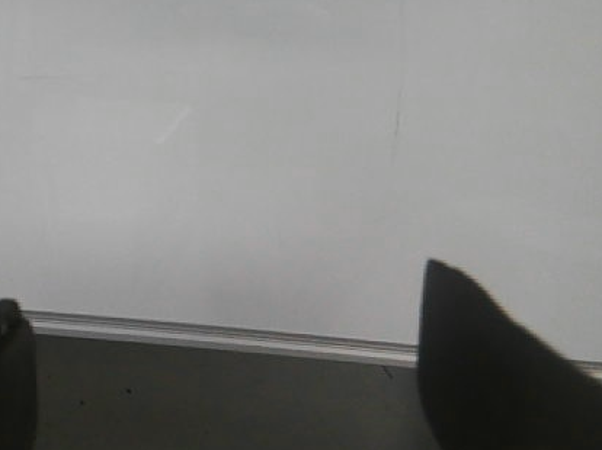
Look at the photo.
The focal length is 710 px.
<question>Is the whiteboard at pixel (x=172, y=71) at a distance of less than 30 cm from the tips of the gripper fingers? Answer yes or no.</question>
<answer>Yes.</answer>
